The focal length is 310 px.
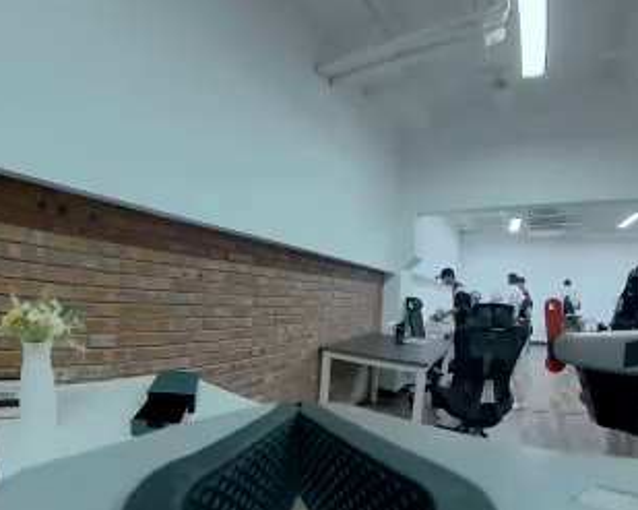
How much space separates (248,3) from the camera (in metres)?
1.491

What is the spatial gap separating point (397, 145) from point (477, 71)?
50.19 inches

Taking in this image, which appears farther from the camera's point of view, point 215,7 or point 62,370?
point 215,7

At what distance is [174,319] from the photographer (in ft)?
4.234

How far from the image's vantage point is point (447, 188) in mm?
3308

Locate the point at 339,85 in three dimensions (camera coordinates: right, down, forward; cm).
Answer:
(18.9, -140.4, 240.4)

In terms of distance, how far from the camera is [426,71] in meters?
2.666

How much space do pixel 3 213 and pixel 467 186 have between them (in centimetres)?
365.8

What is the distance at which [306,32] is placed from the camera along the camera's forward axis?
2.018 metres

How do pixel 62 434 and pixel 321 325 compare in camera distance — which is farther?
pixel 321 325

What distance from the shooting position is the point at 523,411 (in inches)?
108.71

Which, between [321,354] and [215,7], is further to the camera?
[321,354]

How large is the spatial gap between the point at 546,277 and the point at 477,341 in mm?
4470

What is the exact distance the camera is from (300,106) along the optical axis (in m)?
1.928

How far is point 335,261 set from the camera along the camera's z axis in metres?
2.569

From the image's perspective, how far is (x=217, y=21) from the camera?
1.311 m

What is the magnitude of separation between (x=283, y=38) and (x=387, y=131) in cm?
186.5

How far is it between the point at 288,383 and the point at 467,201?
258.2cm

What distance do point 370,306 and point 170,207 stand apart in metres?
2.485

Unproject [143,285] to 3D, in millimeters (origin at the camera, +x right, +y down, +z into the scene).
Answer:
(-724, 130, 1166)

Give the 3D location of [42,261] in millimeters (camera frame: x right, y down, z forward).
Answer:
(-935, 21, 826)

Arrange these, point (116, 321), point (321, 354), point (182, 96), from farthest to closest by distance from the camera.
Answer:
point (321, 354), point (182, 96), point (116, 321)

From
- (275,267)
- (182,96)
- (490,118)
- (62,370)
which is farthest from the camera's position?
(490,118)
